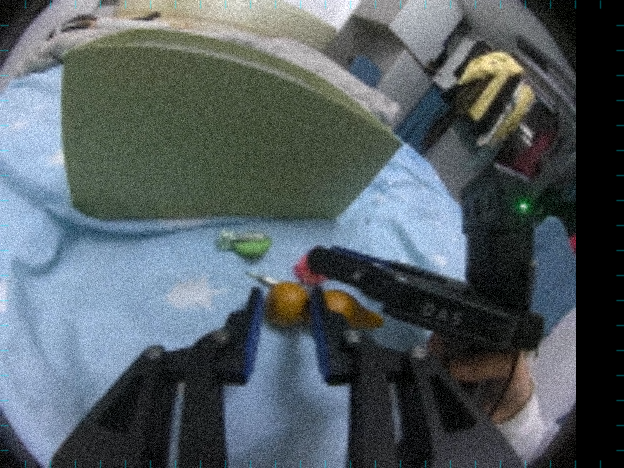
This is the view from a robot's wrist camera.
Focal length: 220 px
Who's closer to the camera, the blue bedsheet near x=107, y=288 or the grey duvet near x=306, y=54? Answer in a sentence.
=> In the comparison between the blue bedsheet near x=107, y=288 and the grey duvet near x=306, y=54, the closer to the camera is the blue bedsheet.
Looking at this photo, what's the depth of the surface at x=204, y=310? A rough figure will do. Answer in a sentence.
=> The distance from the camera to the surface at x=204, y=310 is 12 centimetres.
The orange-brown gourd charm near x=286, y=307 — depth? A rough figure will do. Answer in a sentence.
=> In this image, the depth of the orange-brown gourd charm near x=286, y=307 is roughly 12 centimetres.
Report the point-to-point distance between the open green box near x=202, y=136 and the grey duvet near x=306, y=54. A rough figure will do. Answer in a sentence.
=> The Euclidean distance from the open green box near x=202, y=136 to the grey duvet near x=306, y=54 measures 126 centimetres.
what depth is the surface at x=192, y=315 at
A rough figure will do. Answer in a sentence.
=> The surface at x=192, y=315 is at a depth of 11 centimetres.
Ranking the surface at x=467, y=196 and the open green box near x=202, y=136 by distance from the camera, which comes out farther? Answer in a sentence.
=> Between the surface at x=467, y=196 and the open green box near x=202, y=136, the more distant from the lens is the surface at x=467, y=196.
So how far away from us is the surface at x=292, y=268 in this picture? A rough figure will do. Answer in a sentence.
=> Relative to the camera, the surface at x=292, y=268 sits at a depth of 16 centimetres.
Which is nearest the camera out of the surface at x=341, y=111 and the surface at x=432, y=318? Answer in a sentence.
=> Between the surface at x=341, y=111 and the surface at x=432, y=318, the one that comes first in depth is the surface at x=432, y=318.
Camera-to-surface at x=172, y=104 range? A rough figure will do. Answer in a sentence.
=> The estimated depth of the surface at x=172, y=104 from the camera is 8 centimetres.
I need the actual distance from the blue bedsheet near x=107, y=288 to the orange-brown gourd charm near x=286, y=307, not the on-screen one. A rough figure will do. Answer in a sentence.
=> The orange-brown gourd charm near x=286, y=307 lies at a distance from the blue bedsheet near x=107, y=288 of about 11 centimetres.
